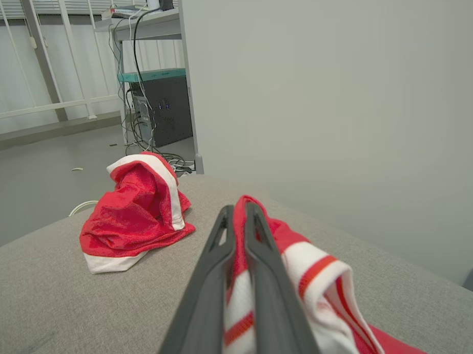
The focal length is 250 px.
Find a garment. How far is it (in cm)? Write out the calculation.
Position in the image: (136, 224)
Edge pixels: (79, 238), (177, 183)
Apparent span = sqrt((177 - 79)^2 + (238 - 183)^2) = 112 px
Physical span ≈ 14.7 cm
Depth = focal length * physical span / apparent span = 250 * 14.7 / 112 = 32.8 cm
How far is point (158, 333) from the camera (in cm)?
25.3
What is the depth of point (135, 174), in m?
0.35
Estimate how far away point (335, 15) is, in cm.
52.0
